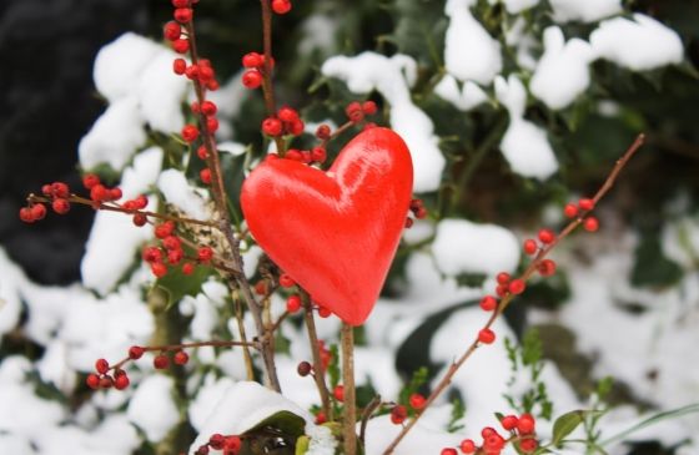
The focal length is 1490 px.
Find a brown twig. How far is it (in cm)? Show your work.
Position in the image: (227, 226)
Opposite edges: (185, 24), (272, 388)
Apparent size = √((272 - 185)² + (388 - 24)²) = 374 px
Physical size ≈ 16.9 cm
Depth = focal length · physical size / apparent size = 1490 · 16.9 / 374 = 67.3 cm
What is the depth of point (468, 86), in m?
0.892
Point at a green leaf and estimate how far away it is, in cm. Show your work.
Position in the image: (181, 283)
Opposite edges: (155, 287), (210, 272)
Apparent size = √((210 - 155)² + (287 - 272)²) = 57 px
Physical size ≈ 2.9 cm
Depth = focal length · physical size / apparent size = 1490 · 2.9 / 57 = 75.8 cm
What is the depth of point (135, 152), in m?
0.903
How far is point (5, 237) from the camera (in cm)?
104.4
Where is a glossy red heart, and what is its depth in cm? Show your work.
Position in the image: (333, 220)
Opposite edges: (303, 287), (378, 127)
Apparent size = √((378 - 303)² + (287 - 127)²) = 177 px
Physical size ≈ 7.4 cm
Depth = focal length · physical size / apparent size = 1490 · 7.4 / 177 = 62.3 cm
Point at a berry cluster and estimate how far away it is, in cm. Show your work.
Position in the image: (499, 441)
Opposite edges: (442, 454), (533, 429)
Apparent size = √((533 - 442)² + (454 - 429)²) = 94 px
Physical size ≈ 4.0 cm
Depth = focal length · physical size / apparent size = 1490 · 4.0 / 94 = 63.4 cm
